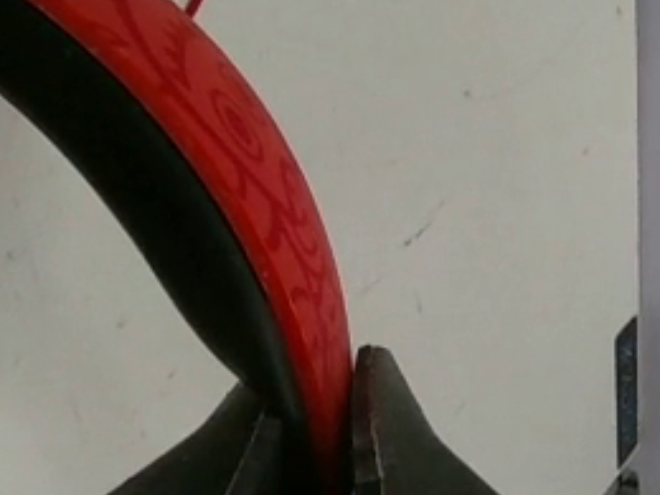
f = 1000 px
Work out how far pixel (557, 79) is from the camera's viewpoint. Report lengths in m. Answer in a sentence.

The distance between the lens and pixel (557, 79) is 0.51 m.

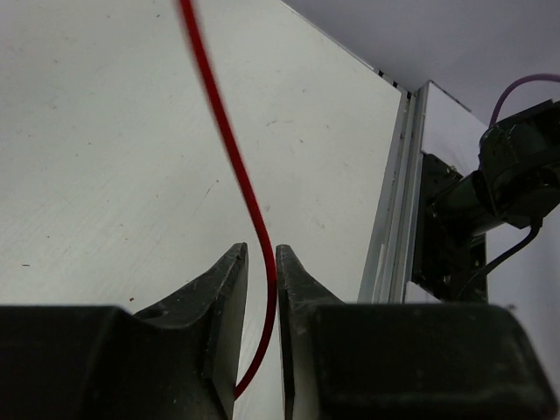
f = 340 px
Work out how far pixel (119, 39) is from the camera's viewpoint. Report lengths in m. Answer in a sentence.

The distance between the lens and pixel (119, 39) is 0.31 m.

